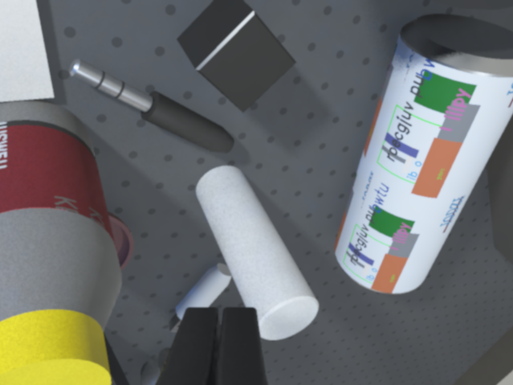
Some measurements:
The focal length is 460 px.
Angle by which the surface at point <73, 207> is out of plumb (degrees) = 0°
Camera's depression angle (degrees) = 43°
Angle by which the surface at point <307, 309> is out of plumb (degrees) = 90°
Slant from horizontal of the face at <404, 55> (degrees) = 80°
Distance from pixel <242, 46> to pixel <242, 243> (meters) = 0.073 metres
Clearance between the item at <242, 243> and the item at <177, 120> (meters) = 0.012 metres
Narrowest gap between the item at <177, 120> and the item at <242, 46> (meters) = 0.015 metres
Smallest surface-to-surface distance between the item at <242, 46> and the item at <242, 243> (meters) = 0.042 metres
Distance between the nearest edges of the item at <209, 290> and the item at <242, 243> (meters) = 0.041 metres
